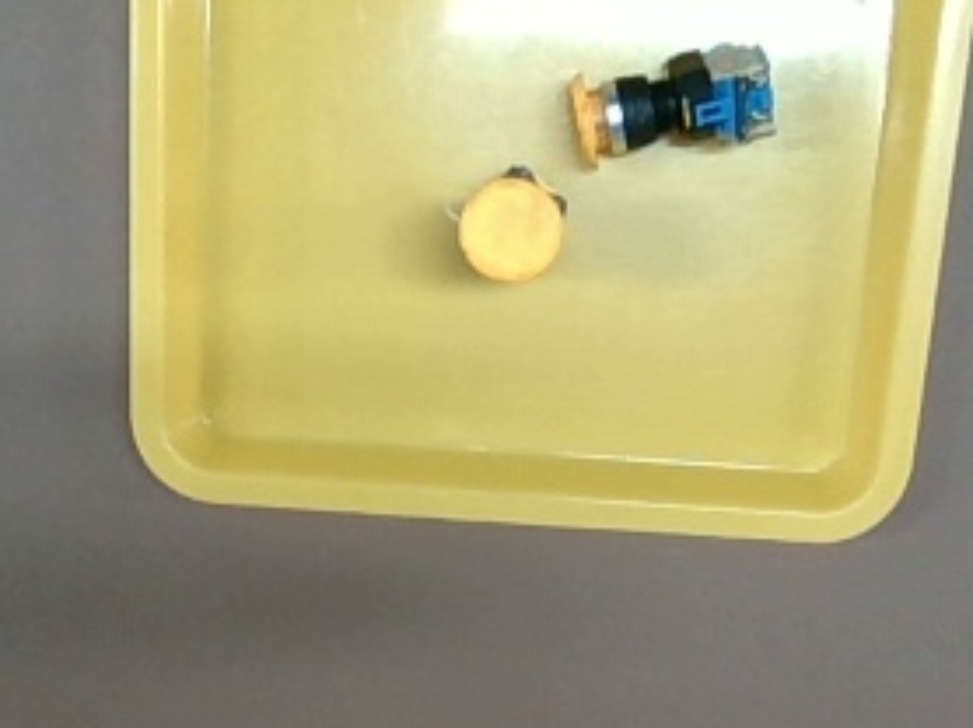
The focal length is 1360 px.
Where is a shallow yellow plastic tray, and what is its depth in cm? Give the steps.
Location: (362, 29)
Edge pixels: (136, 176), (943, 216)
Apparent size = sqrt((943 - 136)^2 + (216 - 176)^2) = 808 px
Real size: about 33.0 cm
Depth = focal length * real size / apparent size = 1360 * 33.0 / 808 = 55.5 cm
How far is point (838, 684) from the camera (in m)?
0.618
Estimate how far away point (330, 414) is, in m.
0.603
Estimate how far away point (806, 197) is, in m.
0.569
